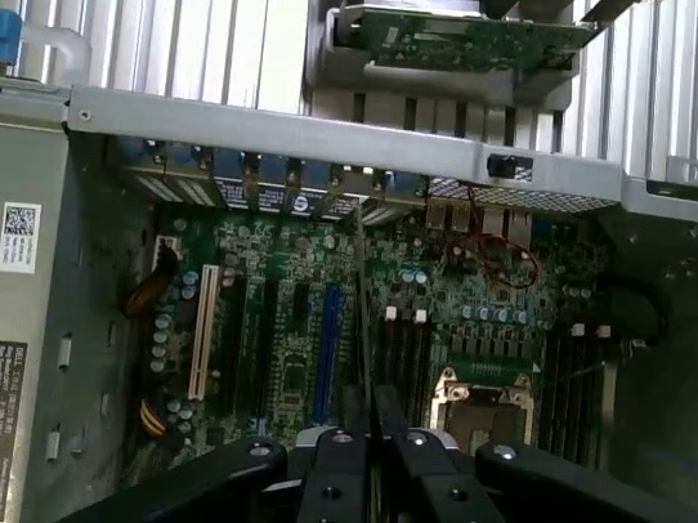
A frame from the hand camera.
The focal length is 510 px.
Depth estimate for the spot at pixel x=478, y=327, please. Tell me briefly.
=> The z-distance from the camera to the spot at pixel x=478, y=327 is 14.4 inches.
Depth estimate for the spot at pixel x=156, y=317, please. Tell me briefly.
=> The z-distance from the camera to the spot at pixel x=156, y=317 is 12.9 inches.
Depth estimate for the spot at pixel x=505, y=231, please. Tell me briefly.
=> The z-distance from the camera to the spot at pixel x=505, y=231 is 13.5 inches.
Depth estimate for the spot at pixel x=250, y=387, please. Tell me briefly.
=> The z-distance from the camera to the spot at pixel x=250, y=387 is 13.3 inches.
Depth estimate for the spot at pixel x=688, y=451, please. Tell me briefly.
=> The z-distance from the camera to the spot at pixel x=688, y=451 is 11.9 inches.
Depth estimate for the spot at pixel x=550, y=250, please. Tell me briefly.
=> The z-distance from the camera to the spot at pixel x=550, y=250 is 14.9 inches.
